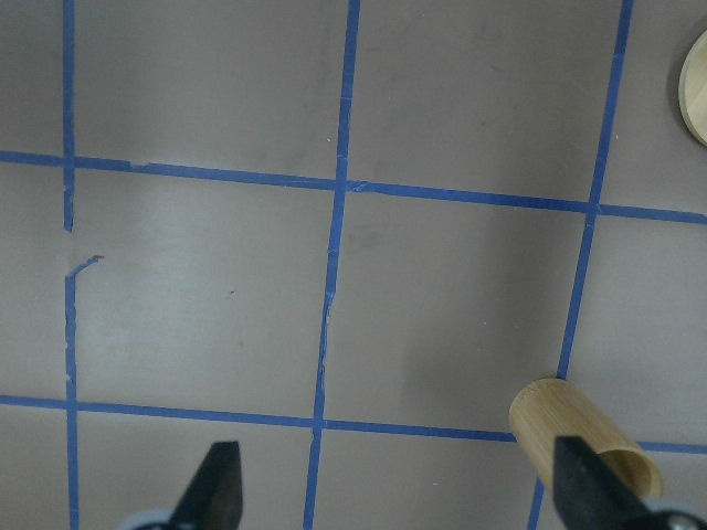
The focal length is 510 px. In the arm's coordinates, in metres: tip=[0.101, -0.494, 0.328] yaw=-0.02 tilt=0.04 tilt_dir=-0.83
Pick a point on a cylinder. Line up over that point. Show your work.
Cylinder: pixel (550, 409)
Going straight down, the gripper lands at: (360, 278)
Gap right in the picture ≈ 0.168 m
Gap up in the picture ≈ -0.117 m
Picture right, in the arm's axes = (cos(yaw), sin(yaw)) = (cos(-0.02), sin(-0.02)) = (1.000, -0.020)
Picture up, in the arm's axes = (-sin(yaw), cos(yaw)) = (0.020, 1.000)
Move = gap right · picture right + gap up · picture up = 0.168 · (1.000, -0.020) + (-0.117) · (0.020, 1.000) = (0.166, -0.120) m
Target = tip + move = (0.101, -0.494) + (0.166, -0.120) = (0.267, -0.614) m
Distance to move = √(0.166² + (-0.120)²) = 0.205 m
Lined up to begin with (within 0.02 m)? 0.205 ≥ 0.02, so no
